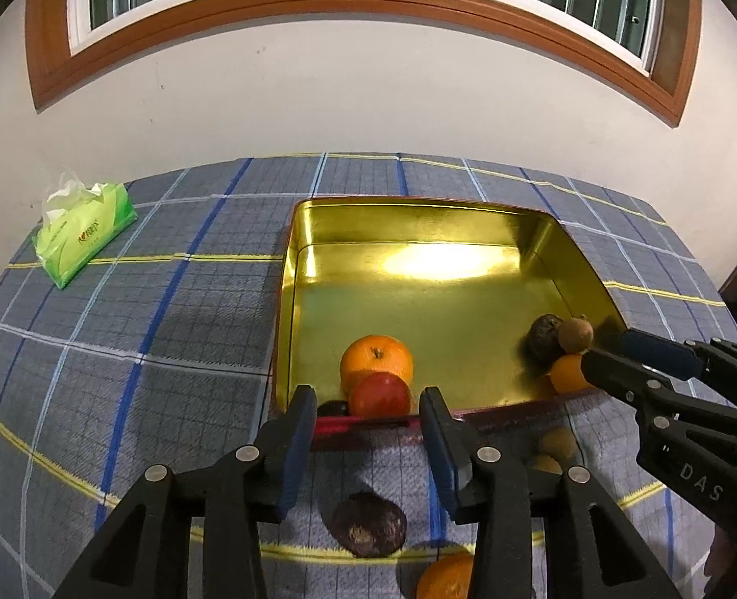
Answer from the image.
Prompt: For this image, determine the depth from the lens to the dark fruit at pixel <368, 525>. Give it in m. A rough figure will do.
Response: around 0.12 meters

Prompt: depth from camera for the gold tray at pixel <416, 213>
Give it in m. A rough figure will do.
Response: around 0.26 meters

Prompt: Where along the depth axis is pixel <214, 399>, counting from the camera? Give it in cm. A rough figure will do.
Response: around 18 centimeters

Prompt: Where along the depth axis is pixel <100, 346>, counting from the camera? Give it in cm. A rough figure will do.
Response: around 19 centimeters

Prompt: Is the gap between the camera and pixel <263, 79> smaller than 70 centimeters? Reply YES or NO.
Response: YES

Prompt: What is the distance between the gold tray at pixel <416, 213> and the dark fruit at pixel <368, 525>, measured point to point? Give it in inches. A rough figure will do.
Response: around 9 inches

